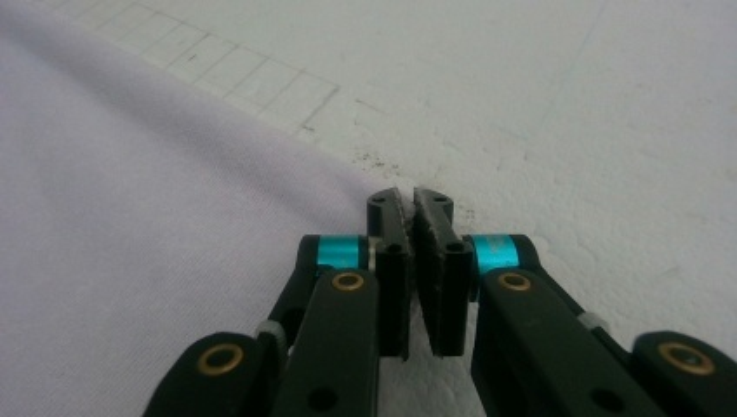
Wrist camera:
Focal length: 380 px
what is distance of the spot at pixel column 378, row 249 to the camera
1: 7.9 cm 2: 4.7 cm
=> 1
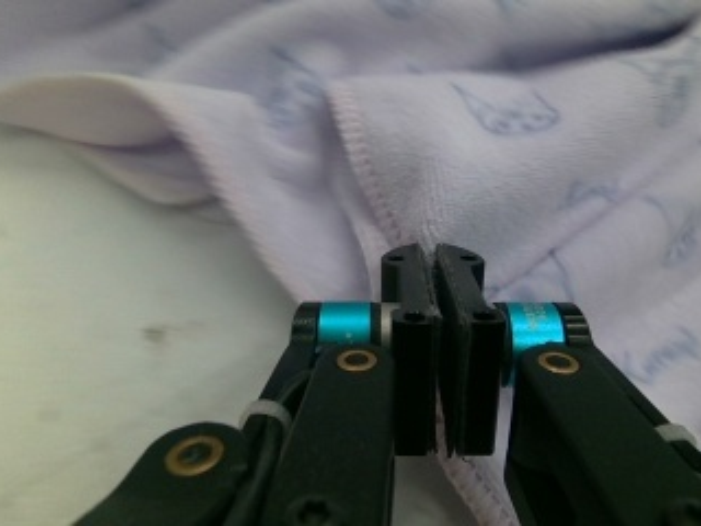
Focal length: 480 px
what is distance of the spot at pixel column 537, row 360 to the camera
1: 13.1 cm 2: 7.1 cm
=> 2
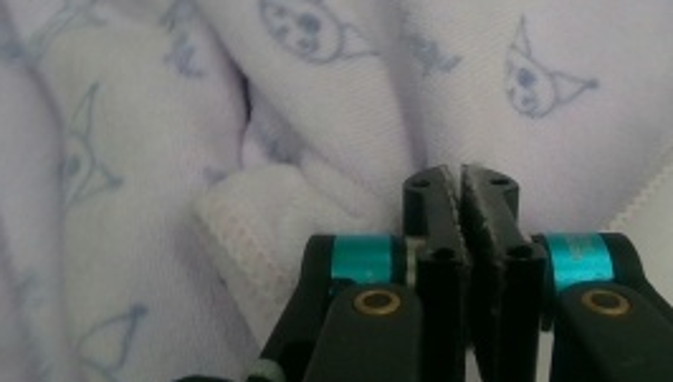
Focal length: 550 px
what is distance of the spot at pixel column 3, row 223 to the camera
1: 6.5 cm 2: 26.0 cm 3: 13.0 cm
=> 3
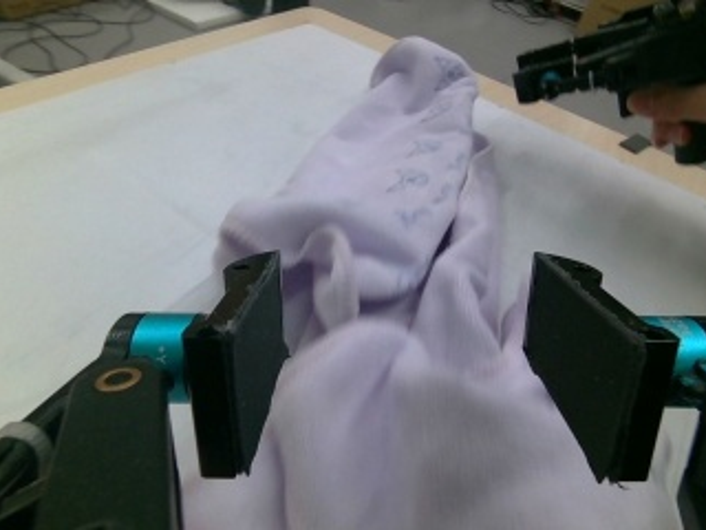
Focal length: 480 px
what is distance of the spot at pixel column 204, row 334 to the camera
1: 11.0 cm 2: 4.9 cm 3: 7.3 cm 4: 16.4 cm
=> 3
